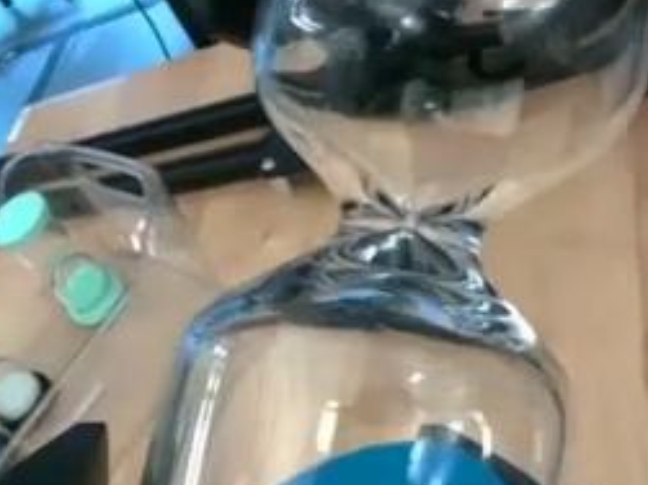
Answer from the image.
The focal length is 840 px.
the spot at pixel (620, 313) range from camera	0.434 metres
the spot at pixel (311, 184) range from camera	0.586 metres
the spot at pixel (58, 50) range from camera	2.987 metres
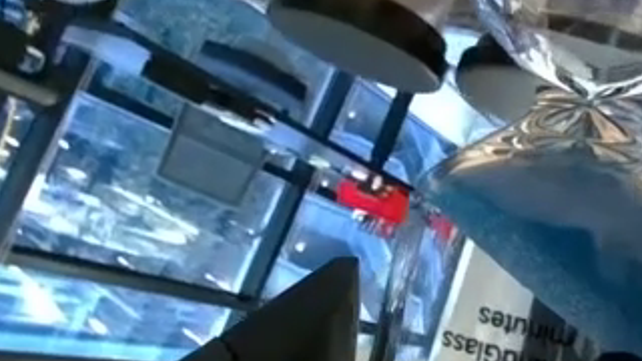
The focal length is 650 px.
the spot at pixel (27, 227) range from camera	3.402 metres
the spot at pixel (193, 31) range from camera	2.893 metres
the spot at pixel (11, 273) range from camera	3.375 metres
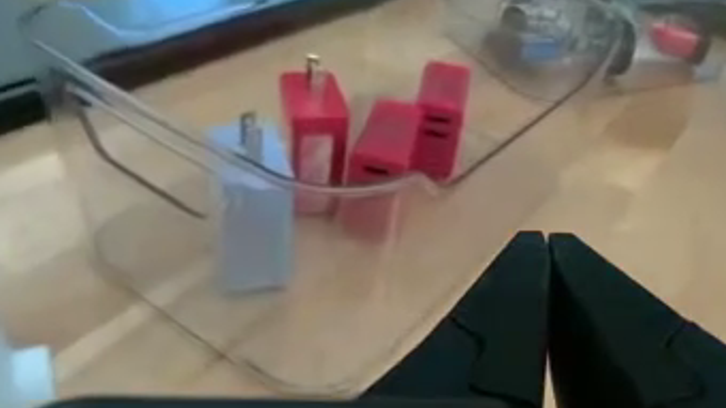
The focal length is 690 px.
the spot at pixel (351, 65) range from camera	0.505 metres
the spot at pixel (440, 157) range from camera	0.388 metres
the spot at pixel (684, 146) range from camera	0.463 metres
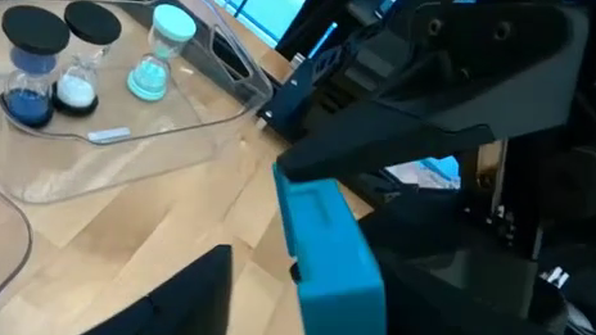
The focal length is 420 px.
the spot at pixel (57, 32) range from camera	0.313 metres
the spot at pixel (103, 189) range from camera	0.371 metres
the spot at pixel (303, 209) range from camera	0.099 metres
